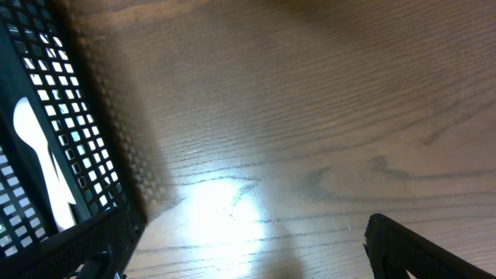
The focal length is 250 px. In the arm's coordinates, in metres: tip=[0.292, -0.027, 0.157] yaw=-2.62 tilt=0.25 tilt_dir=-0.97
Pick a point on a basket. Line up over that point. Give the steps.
Basket: at (70, 147)
Where the gripper would land: (250, 142)
Error right in the image ≈ -0.140 m
Error up in the image ≈ 0.009 m
Image right, in the arm's axes = (cos(yaw), sin(yaw)) = (cos(-2.62), sin(-2.62)) = (-0.867, -0.498)
Image up, in the arm's axes = (-sin(yaw), cos(yaw)) = (0.498, -0.867)
Move = error right · image right + error up · image up = -0.140 · (-0.867, -0.498) + 0.009 · (0.498, -0.867) = (0.126, 0.062) m
New position = tip + move = (0.292, -0.027) + (0.126, 0.062) = (0.418, 0.035) m
Distance to move = √(0.126² + 0.062²) = 0.140 m
Lined up before moving (within 0.02 m)? 0.140 ≥ 0.02, so no
